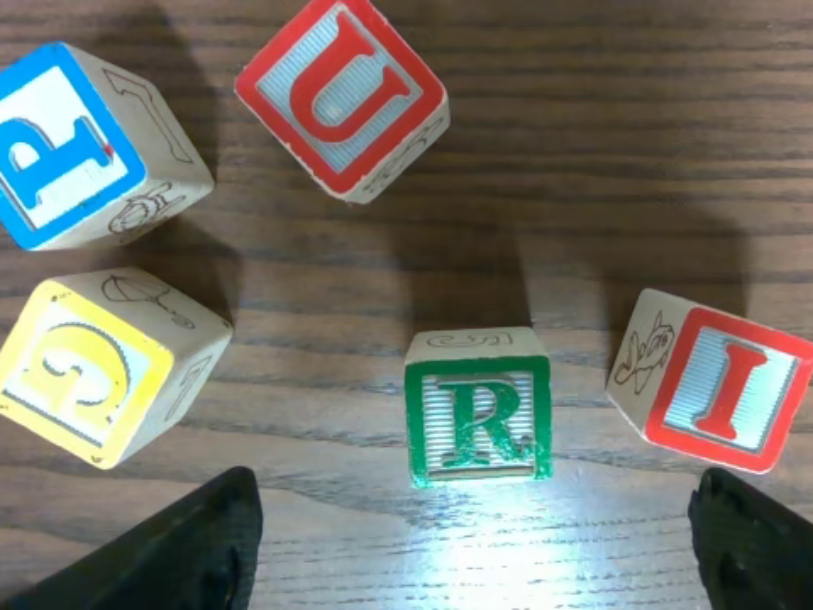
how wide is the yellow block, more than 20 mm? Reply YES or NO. YES
